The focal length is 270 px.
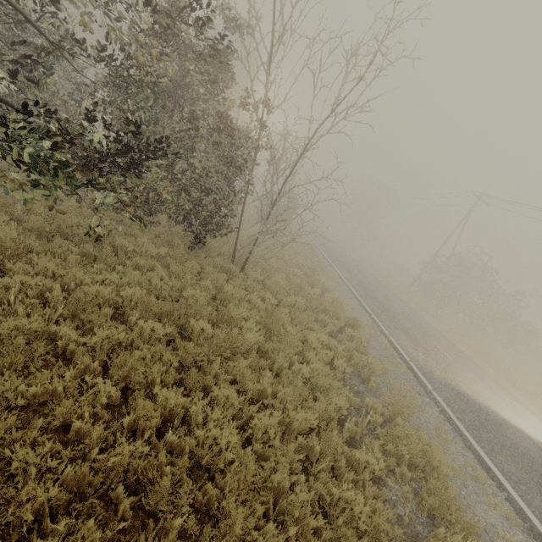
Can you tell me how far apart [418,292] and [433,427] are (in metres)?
29.8

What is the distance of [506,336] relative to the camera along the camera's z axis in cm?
2525

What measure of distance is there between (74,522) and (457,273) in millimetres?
31773

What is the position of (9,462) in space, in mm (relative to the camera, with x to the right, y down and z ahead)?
(-2802, 2057, 2906)

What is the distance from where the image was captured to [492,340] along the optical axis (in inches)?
985

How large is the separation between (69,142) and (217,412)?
4836 mm

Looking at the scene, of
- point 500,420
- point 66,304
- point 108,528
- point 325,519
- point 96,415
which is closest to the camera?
point 108,528

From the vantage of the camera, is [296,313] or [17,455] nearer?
[17,455]

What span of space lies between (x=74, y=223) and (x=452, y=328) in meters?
24.6

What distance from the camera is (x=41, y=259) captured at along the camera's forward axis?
5.30m

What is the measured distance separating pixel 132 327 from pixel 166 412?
2151mm

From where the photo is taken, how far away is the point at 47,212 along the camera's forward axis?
7398 mm

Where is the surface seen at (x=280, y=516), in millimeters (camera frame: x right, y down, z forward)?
(124, 3126, 3455)

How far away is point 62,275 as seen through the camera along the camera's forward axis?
533cm

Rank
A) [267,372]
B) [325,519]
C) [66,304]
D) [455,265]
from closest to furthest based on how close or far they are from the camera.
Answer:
[325,519], [66,304], [267,372], [455,265]

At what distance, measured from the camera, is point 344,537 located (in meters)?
3.43

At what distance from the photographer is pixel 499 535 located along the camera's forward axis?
4.92 m

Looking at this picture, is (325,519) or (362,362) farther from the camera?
(362,362)

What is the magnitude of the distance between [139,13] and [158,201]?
5303 mm

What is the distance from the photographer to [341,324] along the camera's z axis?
391 inches

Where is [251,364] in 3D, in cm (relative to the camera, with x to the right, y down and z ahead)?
(-43, 212, 613)

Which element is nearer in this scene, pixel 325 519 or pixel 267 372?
pixel 325 519
